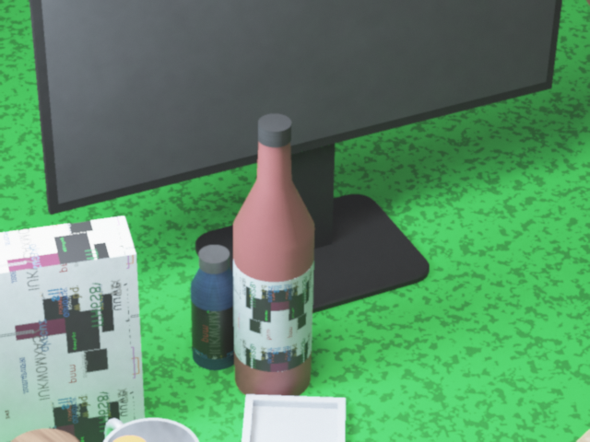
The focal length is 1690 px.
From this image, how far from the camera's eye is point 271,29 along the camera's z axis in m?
1.638

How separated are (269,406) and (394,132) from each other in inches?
20.41

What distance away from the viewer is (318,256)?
1826 mm

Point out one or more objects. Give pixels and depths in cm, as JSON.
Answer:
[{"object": "bottle", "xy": [213, 309], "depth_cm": 164.2}]

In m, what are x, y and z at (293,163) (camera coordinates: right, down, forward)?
(-0.001, -0.060, 1.757)

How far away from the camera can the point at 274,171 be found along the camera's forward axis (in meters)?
1.517

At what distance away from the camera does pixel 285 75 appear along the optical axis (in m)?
1.676

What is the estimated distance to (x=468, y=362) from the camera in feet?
5.588

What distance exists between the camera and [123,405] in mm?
1580

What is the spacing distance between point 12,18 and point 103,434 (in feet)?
2.752

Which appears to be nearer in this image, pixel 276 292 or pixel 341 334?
pixel 276 292

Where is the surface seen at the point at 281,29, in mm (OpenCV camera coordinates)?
(-13, -186, 1643)

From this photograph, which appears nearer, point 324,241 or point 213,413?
point 213,413

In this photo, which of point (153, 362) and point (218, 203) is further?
point (218, 203)

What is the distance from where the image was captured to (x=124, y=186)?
65.50 inches

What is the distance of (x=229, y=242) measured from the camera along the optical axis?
184.4cm

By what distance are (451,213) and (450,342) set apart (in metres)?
0.227

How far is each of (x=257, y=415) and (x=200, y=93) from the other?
1.042 feet
